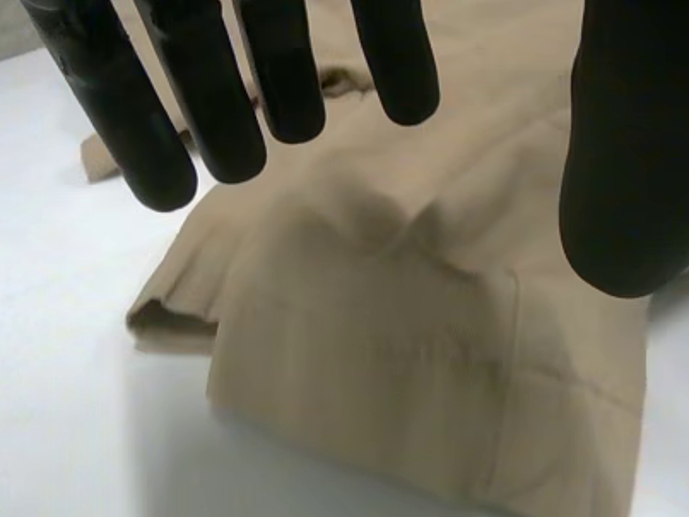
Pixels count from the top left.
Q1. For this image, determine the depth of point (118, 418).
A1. 221 millimeters or so.

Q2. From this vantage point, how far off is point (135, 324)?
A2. I'd say 259 millimeters.

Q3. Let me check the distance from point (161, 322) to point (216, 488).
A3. I get 86 millimeters.

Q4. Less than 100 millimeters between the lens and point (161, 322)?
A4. no

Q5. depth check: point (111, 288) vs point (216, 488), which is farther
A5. The farther one is point (111, 288).

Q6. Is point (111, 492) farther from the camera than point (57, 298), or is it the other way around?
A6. The farther one is point (57, 298).

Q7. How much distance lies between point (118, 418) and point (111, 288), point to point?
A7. roughly 81 millimeters

